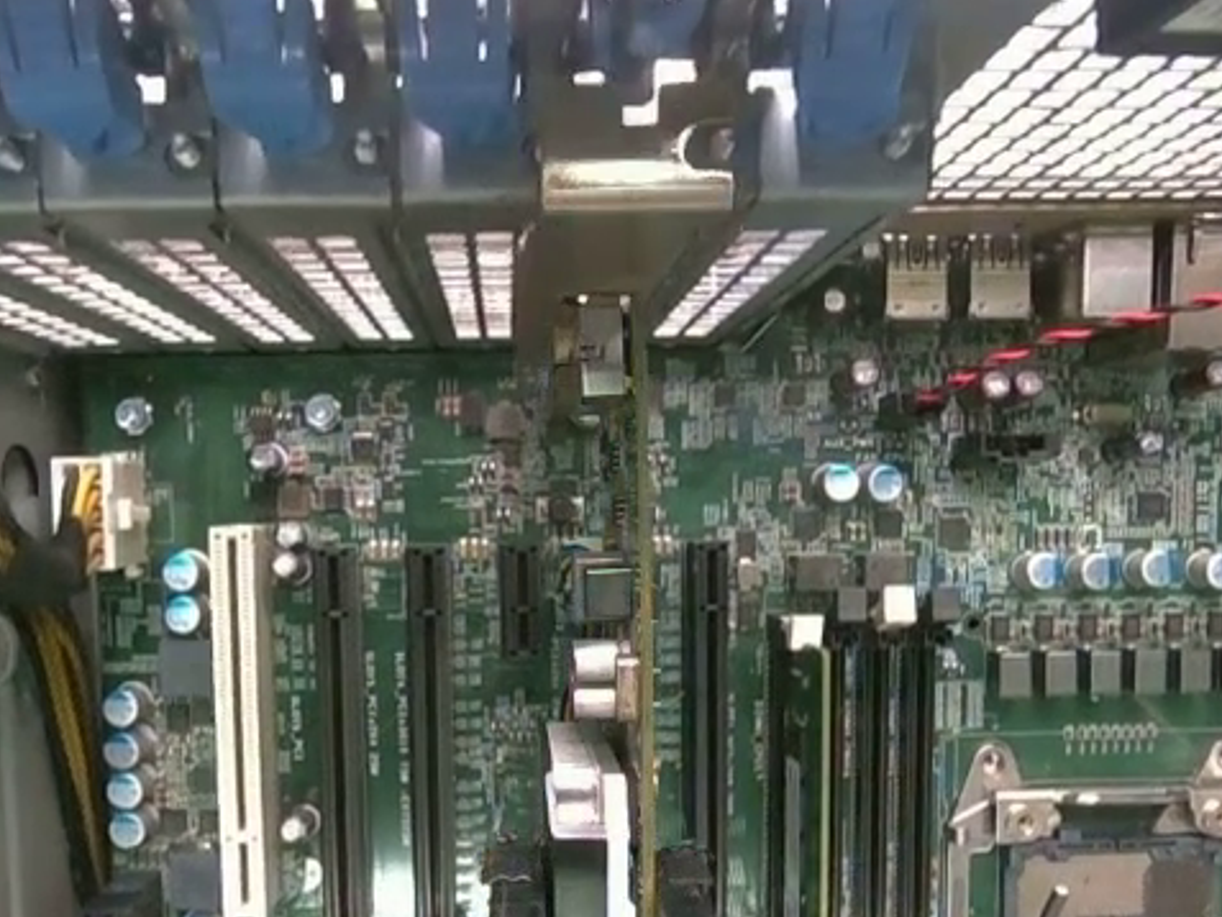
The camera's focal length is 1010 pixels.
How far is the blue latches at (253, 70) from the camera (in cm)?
9.8
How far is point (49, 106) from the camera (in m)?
0.103
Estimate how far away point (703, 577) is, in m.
0.220
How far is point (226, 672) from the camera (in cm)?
21.4
